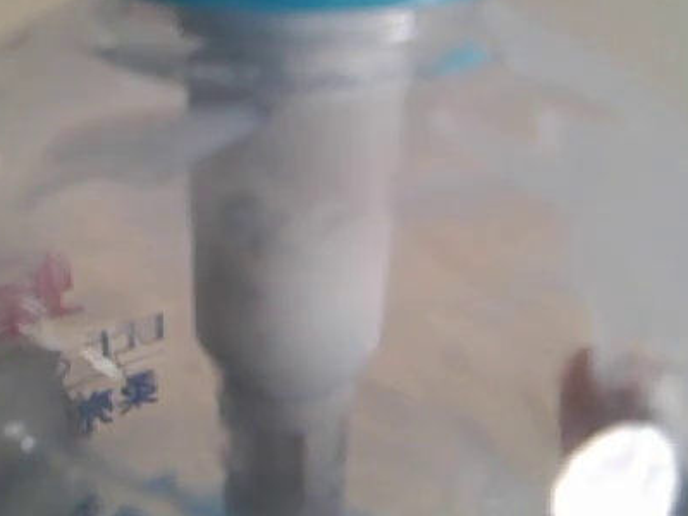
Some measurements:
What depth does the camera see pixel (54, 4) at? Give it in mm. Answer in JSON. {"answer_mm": 396}
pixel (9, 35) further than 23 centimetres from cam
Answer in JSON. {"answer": true}
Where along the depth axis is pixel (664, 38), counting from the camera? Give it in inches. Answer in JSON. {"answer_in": 16.8}
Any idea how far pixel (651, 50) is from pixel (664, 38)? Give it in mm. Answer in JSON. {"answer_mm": 9}
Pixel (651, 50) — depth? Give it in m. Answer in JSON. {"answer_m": 0.433}
